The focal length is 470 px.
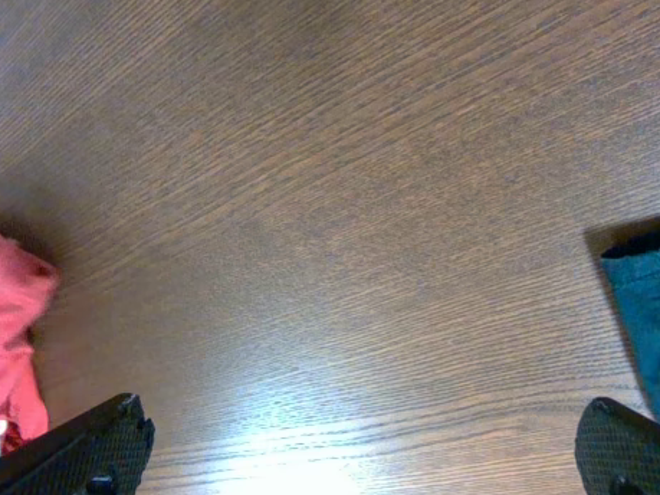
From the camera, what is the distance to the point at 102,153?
305mm

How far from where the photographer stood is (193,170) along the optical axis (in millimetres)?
282

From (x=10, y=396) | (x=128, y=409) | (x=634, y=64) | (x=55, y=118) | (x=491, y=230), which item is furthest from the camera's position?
(x=10, y=396)

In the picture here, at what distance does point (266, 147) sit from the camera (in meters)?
0.26

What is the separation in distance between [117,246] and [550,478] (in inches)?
12.06

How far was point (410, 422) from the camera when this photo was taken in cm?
27.7

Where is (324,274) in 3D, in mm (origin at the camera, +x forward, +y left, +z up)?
(268, 3, -15)

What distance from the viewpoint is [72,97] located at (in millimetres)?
301

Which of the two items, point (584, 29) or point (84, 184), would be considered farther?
point (84, 184)

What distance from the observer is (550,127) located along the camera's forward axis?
0.20 meters

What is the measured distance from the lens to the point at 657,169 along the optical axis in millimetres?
188

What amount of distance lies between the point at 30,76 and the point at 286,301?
21.8 cm

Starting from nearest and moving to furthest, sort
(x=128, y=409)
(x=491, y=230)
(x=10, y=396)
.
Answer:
(x=128, y=409), (x=491, y=230), (x=10, y=396)

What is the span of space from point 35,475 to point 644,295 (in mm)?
222

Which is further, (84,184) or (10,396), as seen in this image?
(10,396)

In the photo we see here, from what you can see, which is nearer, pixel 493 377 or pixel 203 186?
pixel 493 377

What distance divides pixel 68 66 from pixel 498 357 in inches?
12.00

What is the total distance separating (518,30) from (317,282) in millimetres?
163

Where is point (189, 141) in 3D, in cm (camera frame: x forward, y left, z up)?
(27.7, 8.1, 6.1)

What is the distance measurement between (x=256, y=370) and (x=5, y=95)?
0.812 feet

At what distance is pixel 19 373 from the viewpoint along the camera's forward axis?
0.41m

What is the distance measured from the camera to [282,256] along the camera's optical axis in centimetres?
27.6

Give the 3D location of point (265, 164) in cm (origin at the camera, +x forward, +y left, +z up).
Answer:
(26.2, 3.5, 4.6)
